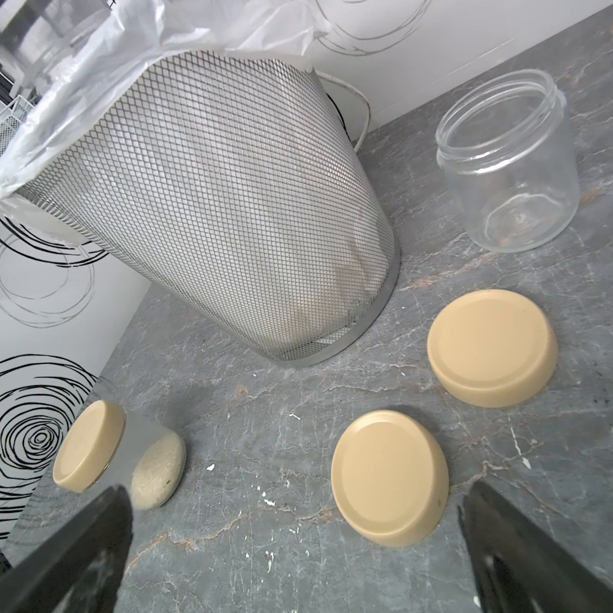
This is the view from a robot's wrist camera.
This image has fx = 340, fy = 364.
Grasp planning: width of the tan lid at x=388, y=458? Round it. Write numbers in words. Three inches
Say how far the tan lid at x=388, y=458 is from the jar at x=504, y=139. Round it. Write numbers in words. Eight inches
